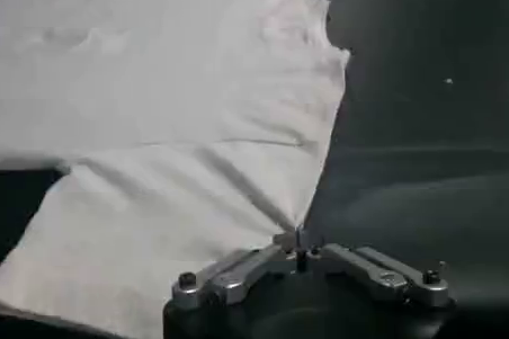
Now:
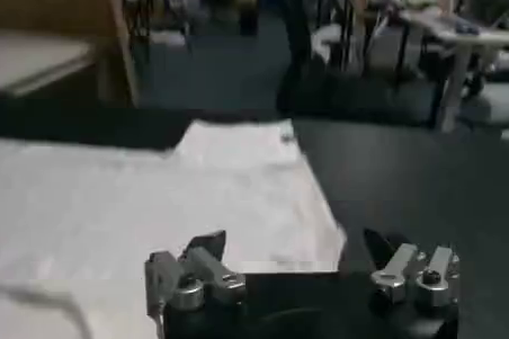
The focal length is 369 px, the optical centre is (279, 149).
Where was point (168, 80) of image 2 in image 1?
out of view
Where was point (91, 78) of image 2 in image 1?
out of view
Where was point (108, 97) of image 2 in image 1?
out of view
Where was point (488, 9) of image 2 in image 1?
out of view
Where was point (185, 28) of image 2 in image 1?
out of view
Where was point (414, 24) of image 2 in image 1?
out of view
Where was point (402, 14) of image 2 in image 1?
out of view
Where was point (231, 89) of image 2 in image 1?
out of view
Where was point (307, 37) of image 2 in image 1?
out of view
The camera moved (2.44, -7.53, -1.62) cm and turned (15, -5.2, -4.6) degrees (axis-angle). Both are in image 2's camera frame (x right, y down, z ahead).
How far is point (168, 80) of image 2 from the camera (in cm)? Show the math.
Same point in image 1: out of view, so can't triangulate
Depth ≈ 356.0 cm
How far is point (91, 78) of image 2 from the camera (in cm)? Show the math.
Same point in image 1: out of view, so can't triangulate
Depth ≈ 131.0 cm
